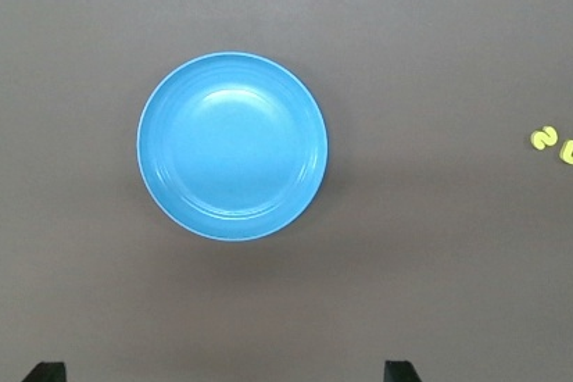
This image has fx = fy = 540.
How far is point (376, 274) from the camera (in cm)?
60.1
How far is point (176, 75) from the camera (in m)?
0.543
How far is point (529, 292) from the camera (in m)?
0.598
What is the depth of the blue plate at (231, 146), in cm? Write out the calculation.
True size ≈ 19.7 cm
Edges: (136, 146), (328, 146)
Size in the image = 328 - 136 = 192 px
Depth = focal length × true size / size in the image = 540 × 19.7 / 192 = 55.4 cm
